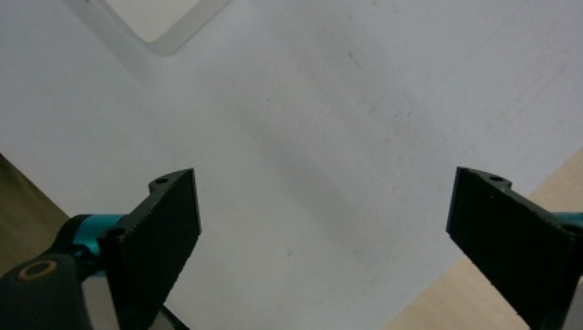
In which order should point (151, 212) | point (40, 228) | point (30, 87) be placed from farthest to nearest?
point (40, 228) > point (30, 87) > point (151, 212)

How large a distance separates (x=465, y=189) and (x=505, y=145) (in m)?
0.19

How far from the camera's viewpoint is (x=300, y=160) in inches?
8.93

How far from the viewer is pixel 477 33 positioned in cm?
22.8

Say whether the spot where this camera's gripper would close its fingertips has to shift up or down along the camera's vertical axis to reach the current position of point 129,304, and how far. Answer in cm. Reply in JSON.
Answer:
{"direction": "down", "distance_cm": 2.1}

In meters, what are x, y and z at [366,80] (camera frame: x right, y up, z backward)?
(0.057, 0.064, -0.225)

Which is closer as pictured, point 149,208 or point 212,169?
point 149,208

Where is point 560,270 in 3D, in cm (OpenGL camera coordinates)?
(5.6, -2.2, -6.1)

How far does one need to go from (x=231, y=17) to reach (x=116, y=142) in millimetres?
124

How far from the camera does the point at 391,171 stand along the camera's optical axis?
0.23m

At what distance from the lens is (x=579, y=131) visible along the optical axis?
24.0cm

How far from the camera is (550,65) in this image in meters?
0.23

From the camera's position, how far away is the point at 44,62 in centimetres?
20.9

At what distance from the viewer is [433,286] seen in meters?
0.26

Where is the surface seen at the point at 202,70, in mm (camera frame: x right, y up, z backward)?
(-64, 69, -216)

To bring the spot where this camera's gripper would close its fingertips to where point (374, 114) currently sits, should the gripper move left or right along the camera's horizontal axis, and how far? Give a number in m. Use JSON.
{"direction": "right", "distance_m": 0.055}

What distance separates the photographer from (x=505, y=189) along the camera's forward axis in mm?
79

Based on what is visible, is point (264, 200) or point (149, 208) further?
point (264, 200)

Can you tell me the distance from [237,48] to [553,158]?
0.874 feet

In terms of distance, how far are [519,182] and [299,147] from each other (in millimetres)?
182

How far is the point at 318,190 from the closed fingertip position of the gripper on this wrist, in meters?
0.12

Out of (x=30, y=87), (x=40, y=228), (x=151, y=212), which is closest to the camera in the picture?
(x=151, y=212)

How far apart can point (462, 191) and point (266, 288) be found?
0.593 feet

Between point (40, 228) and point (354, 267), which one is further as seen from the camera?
point (40, 228)

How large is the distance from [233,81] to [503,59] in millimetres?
210

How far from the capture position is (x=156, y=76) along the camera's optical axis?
21.5 centimetres

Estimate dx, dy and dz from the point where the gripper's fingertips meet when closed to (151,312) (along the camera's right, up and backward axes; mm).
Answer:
(-41, -26, 43)
